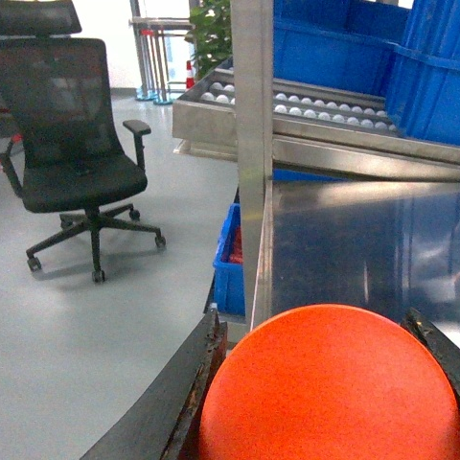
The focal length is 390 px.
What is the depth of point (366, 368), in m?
0.068
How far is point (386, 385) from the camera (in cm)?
6.6
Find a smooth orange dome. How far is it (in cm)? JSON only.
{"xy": [327, 382], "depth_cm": 6.5}
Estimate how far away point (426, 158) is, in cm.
76.8
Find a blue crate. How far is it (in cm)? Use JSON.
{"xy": [447, 101], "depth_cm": 76.2}
